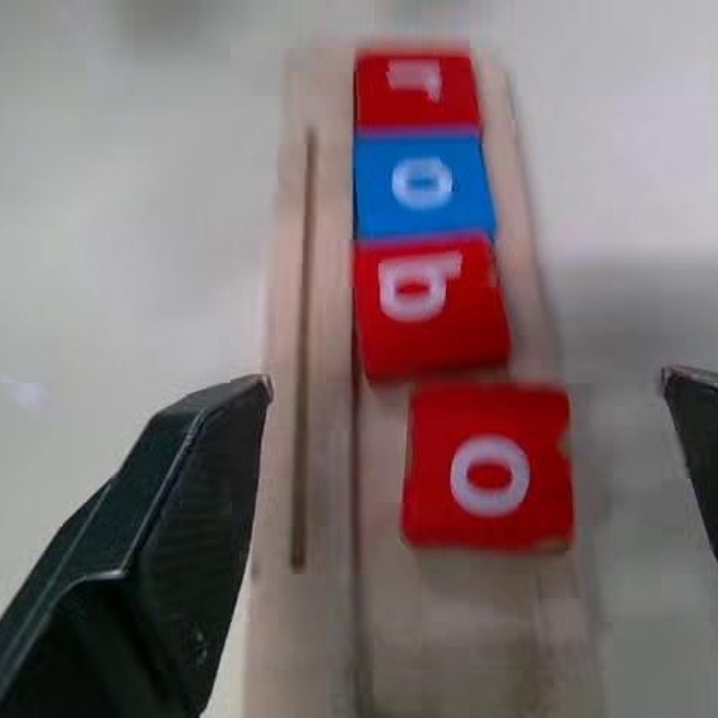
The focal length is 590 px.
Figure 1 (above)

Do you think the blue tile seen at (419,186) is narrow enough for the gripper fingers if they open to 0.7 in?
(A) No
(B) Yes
A
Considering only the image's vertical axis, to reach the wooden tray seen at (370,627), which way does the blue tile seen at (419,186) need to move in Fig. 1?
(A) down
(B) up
A
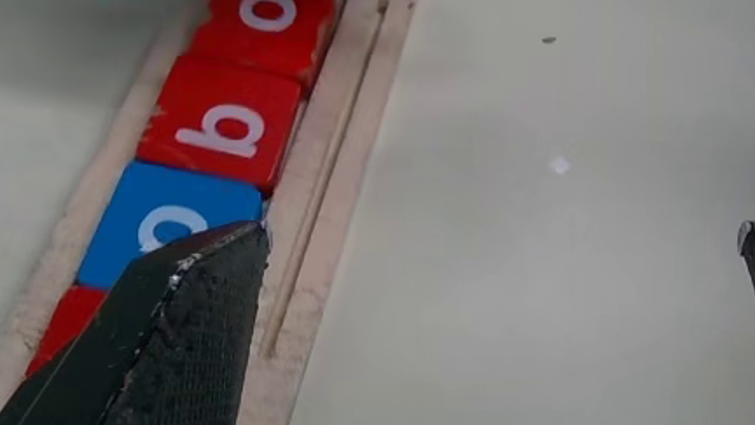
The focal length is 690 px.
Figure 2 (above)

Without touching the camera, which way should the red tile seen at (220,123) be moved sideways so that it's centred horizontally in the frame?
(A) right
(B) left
A
